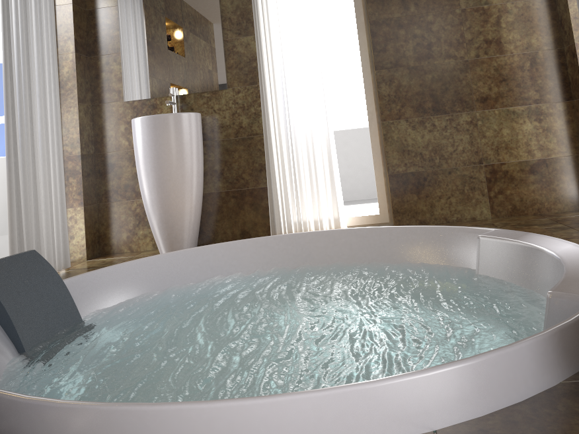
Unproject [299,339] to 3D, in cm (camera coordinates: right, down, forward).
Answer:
(3, 31, 162)

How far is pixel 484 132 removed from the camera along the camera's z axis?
378 cm

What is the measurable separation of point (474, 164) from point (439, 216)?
0.42 m

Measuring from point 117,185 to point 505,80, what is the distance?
2.81m

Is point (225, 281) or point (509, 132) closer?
point (225, 281)

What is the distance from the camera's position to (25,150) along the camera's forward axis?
323 cm

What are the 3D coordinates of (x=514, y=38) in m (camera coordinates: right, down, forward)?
(1.53, -1.18, 3.68)

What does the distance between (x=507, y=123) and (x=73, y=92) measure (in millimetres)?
2989

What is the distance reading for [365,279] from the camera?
223cm

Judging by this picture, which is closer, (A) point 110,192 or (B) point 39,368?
(B) point 39,368

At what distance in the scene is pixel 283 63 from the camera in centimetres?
387

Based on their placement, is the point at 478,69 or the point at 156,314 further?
the point at 478,69

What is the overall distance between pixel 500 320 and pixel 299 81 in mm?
2609

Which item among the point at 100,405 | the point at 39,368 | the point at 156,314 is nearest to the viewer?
the point at 100,405

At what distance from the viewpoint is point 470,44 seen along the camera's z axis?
372cm

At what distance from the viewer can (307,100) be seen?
12.7 feet

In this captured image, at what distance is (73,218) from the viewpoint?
13.2 feet

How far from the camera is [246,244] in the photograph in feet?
8.65

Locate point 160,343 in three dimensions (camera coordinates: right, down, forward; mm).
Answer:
(-354, 336, 1715)

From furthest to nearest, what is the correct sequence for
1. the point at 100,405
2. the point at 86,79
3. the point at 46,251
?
the point at 86,79, the point at 46,251, the point at 100,405

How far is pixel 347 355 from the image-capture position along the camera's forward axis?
147cm

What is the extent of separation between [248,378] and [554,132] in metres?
3.10

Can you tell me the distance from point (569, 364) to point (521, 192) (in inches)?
115
